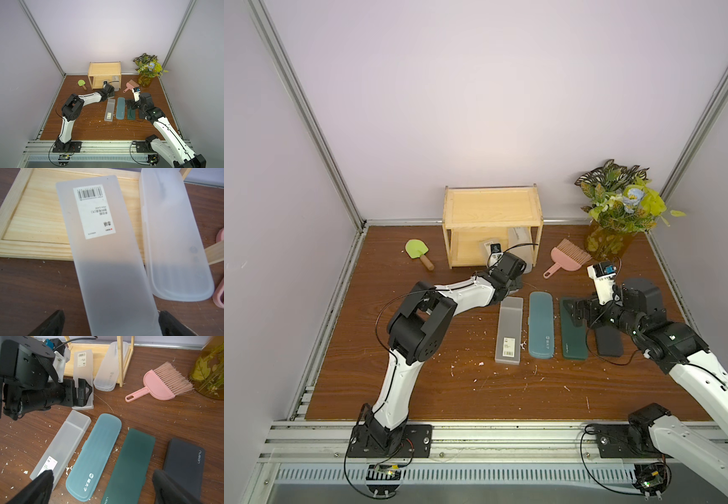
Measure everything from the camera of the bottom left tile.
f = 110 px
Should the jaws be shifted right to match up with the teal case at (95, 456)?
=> no
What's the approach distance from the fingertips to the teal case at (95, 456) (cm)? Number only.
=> 15.3
